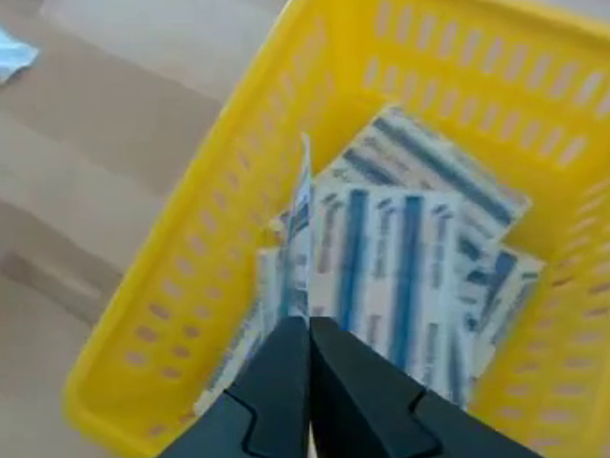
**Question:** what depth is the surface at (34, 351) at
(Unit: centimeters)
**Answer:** 19.4 cm

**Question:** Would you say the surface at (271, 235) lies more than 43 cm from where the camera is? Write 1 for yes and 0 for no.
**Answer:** 0

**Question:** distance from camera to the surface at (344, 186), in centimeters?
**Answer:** 20.3 cm

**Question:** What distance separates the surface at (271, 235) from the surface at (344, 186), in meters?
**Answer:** 0.031 m

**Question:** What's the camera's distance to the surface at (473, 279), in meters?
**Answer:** 0.192 m

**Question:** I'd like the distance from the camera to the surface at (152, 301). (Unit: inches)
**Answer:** 5.9 in

